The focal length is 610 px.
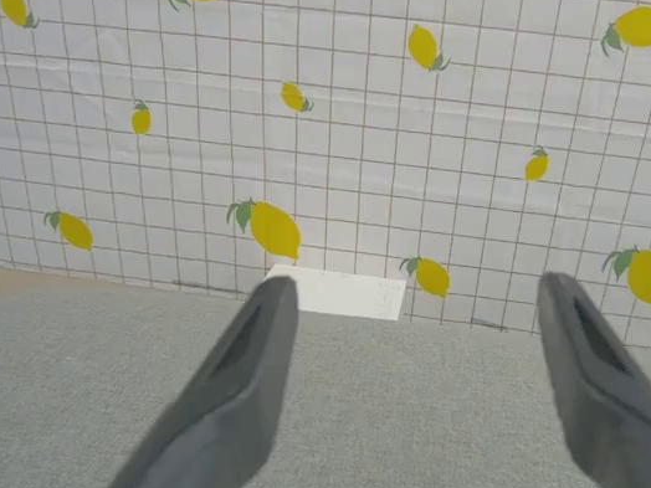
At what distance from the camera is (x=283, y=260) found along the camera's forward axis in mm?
1017

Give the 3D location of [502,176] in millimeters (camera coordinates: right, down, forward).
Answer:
(260, -101, 884)

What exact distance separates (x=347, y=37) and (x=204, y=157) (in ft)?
0.954

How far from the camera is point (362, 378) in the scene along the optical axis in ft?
1.269

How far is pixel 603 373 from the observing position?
0.336ft

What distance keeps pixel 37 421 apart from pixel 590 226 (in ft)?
2.557

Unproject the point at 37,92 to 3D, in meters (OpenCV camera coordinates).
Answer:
(-0.442, -0.235, 0.988)

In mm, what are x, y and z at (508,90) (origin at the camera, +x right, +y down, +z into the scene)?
(254, -217, 835)

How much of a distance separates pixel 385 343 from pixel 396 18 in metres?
0.552

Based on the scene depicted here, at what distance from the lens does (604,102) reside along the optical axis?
813 millimetres

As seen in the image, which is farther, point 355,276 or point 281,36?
point 355,276

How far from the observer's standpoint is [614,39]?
779 millimetres

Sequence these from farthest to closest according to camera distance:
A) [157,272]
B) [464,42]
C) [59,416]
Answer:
[157,272], [464,42], [59,416]

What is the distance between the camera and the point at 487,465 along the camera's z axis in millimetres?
311

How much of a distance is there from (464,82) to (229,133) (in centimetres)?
35.9

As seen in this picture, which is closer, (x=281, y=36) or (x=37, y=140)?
(x=281, y=36)

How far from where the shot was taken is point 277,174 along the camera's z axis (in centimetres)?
96.1

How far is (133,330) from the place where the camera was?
1.462 ft

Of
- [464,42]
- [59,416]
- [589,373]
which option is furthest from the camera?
[464,42]

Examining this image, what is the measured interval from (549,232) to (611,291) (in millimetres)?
140

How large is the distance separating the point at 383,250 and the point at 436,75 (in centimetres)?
28.4

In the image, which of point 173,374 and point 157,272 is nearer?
point 173,374

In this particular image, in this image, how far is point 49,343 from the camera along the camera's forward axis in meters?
0.431
